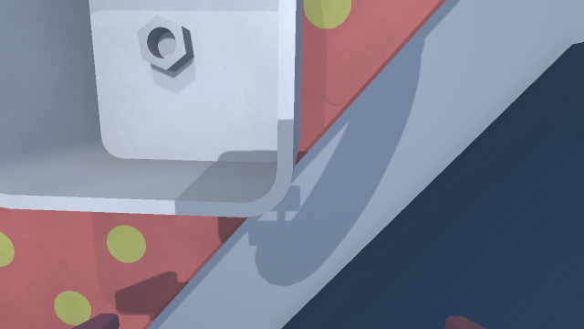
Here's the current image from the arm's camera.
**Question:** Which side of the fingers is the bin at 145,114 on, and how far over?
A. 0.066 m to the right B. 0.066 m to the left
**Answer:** B. 0.066 m to the left

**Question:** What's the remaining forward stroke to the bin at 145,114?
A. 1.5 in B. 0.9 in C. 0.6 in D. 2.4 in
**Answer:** D. 2.4 in

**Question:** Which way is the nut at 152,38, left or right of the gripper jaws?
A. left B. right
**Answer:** A. left

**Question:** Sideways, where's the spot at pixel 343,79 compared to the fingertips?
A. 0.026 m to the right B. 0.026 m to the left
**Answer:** A. 0.026 m to the right

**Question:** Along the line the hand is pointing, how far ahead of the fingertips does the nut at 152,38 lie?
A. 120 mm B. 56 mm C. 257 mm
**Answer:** B. 56 mm

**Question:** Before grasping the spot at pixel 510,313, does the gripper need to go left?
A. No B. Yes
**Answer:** A. No

